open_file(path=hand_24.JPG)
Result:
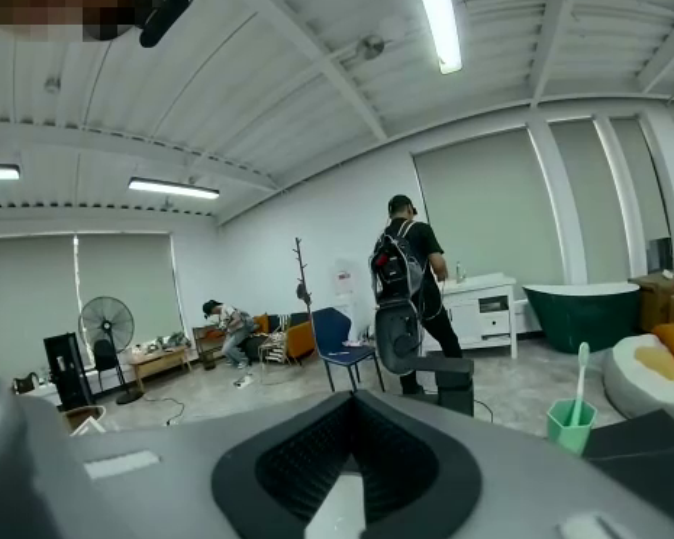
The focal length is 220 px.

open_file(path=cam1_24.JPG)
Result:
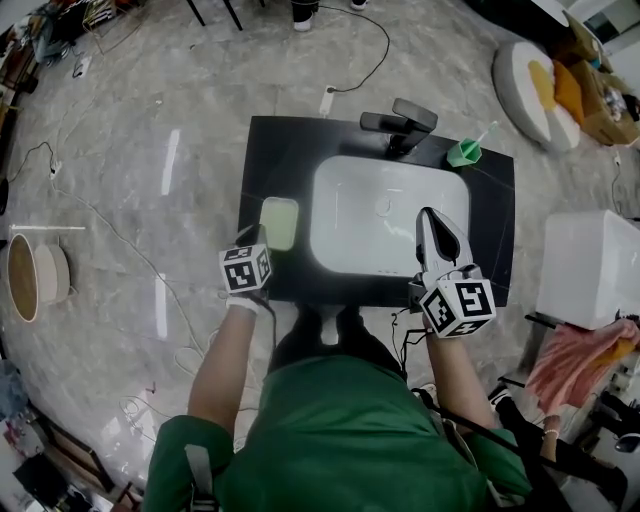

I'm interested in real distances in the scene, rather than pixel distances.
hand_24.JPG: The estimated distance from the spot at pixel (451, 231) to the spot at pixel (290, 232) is 237cm.
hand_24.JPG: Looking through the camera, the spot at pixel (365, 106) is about 188cm away.
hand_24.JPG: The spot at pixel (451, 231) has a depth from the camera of 245cm.
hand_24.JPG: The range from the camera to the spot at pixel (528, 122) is 182cm.
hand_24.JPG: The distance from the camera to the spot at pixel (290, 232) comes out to 349cm.
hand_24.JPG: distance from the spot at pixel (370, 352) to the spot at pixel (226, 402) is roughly 162cm
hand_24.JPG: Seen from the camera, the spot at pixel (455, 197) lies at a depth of 239cm.
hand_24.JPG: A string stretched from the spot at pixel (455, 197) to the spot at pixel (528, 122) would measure 137cm.
